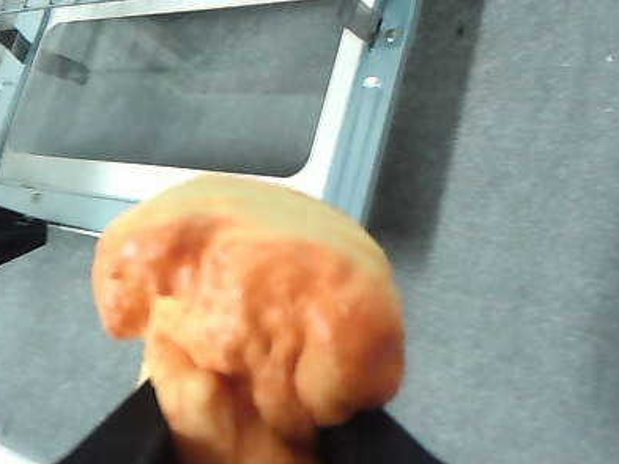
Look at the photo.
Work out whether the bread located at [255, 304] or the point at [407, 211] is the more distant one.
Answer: point at [407, 211]
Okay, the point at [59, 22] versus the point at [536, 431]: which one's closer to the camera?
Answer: point at [536, 431]
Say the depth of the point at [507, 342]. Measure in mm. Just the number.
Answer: 283
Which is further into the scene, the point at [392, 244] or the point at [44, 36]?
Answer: point at [44, 36]
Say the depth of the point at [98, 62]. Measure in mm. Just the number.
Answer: 462
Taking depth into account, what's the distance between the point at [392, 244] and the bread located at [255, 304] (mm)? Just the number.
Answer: 234
